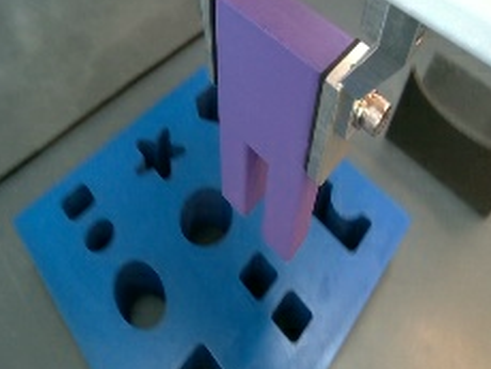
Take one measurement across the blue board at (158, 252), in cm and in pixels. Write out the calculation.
Physical size ~ 23.4 cm
Edge pixels: (55, 187), (329, 360)
Size in pixels = sqrt((329 - 55)**2 + (360 - 187)**2) = 324 px
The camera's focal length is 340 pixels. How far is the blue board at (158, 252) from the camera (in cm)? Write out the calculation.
Depth = focal length * physical size / size in pixels = 340 * 23.4 / 324 = 24.6 cm
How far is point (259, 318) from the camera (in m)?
0.230
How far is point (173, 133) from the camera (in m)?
0.304
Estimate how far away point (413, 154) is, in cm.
36.2
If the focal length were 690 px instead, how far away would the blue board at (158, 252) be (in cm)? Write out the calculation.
Depth = focal length * physical size / size in pixels = 690 * 23.4 / 324 = 49.8 cm
